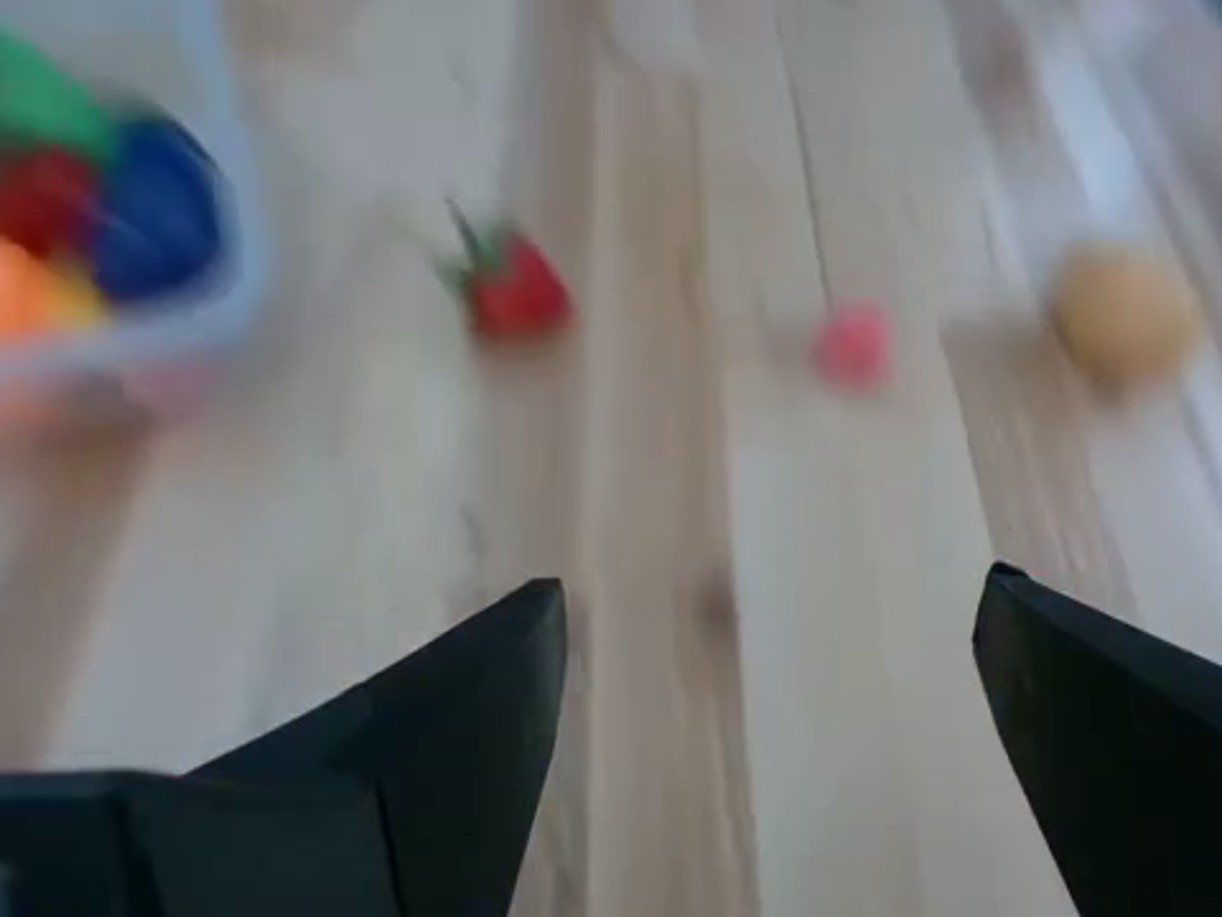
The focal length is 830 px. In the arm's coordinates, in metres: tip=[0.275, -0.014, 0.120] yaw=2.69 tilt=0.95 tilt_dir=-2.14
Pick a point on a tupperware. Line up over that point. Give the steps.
Tupperware: at (21, 230)
Spot straight below the gripper: (653, 812)
Error right in the image ≈ -0.181 m
Error up in the image ≈ 0.131 m
Image right, in the arm's axes = (cos(yaw), sin(yaw)) = (cos(2.69), sin(2.69)) = (-0.900, 0.436)
Image up, in the arm's axes = (-sin(yaw), cos(yaw)) = (-0.436, -0.900)
Move = error right × image right + error up × image up = -0.181 × (-0.900, 0.436) + 0.131 × (-0.436, -0.900) = (0.106, -0.197) m
New position = tip + move = (0.275, -0.014) + (0.106, -0.197) = (0.381, -0.211) m
Length of the move = √(0.106² + (-0.197)²) = 0.224 m
Lined up already (within 0.02 m)? 0.224 ≥ 0.02, so no
